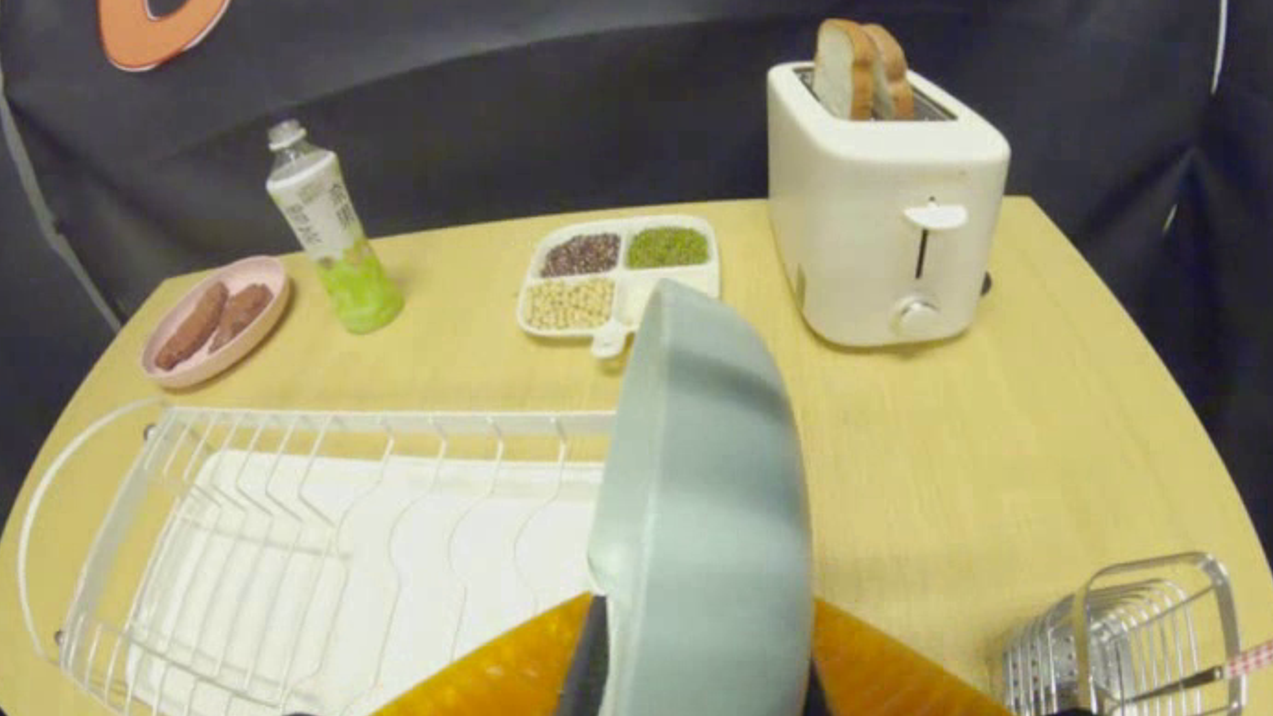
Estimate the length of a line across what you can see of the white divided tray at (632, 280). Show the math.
True span ≈ 17.2 cm
Opposite edges: (516, 298), (719, 277)
Apparent span = √((719 − 516)² + (298 − 277)²) = 204 px
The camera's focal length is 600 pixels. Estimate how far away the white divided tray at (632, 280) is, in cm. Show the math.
Distance from the camera = focal length × true span / apparent span = 600 × 17.2 / 204 = 50.6 cm
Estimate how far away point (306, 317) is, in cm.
51.8
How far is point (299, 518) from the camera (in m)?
0.329
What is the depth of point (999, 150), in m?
0.298
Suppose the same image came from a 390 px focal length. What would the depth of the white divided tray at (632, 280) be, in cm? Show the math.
Distance from the camera = focal length × true span / apparent span = 390 × 17.2 / 204 = 32.9 cm
